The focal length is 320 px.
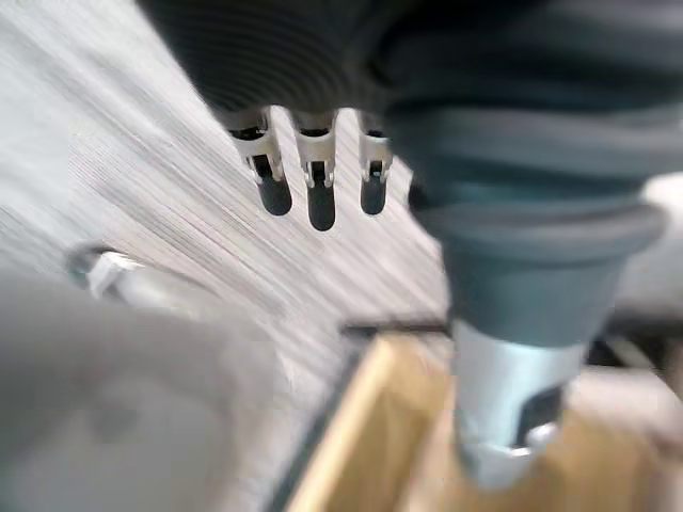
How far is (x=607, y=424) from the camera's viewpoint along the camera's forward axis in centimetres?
25.7

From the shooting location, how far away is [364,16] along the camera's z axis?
0.049m

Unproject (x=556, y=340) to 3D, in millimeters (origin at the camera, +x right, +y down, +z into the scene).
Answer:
(40, 15, 63)

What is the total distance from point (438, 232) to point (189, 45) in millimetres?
60

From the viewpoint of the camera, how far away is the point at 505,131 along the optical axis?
0.049 m

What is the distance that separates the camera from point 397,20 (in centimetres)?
4.7

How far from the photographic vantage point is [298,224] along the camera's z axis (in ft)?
1.866

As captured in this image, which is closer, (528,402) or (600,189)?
(600,189)

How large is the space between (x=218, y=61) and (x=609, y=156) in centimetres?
7.0

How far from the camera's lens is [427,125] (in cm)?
5.5

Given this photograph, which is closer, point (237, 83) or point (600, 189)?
point (600, 189)

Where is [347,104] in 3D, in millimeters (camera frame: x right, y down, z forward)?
(-1, -34, 67)

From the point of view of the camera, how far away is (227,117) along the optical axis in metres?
0.091

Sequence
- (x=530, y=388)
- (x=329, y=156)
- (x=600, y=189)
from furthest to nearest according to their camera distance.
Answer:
1. (x=329, y=156)
2. (x=530, y=388)
3. (x=600, y=189)

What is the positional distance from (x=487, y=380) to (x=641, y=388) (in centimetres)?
24.0

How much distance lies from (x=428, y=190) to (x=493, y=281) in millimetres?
22

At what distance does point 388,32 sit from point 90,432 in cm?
45.6

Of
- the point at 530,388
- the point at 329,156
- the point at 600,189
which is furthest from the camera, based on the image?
the point at 329,156

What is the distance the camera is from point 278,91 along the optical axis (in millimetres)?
71

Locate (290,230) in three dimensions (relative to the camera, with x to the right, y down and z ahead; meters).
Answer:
(-0.105, -0.060, 0.559)

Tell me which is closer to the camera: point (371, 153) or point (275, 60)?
point (275, 60)

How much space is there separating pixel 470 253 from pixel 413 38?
0.037m

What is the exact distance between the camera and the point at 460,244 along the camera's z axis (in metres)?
0.062
